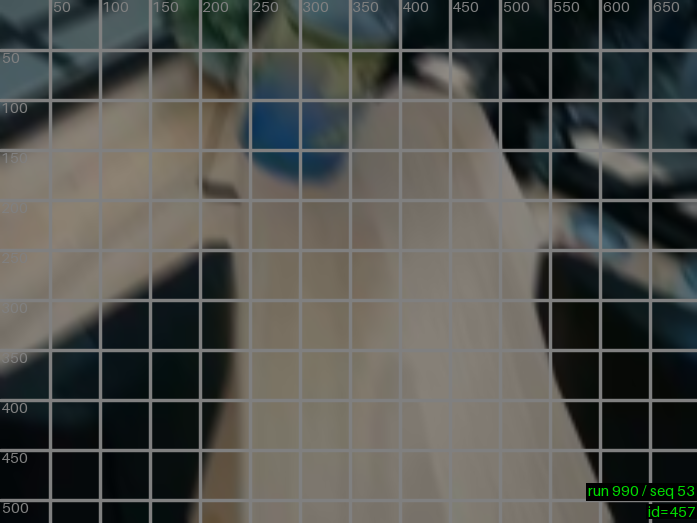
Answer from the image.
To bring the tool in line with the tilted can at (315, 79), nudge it left.
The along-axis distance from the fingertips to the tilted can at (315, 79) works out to 10.0 inches.
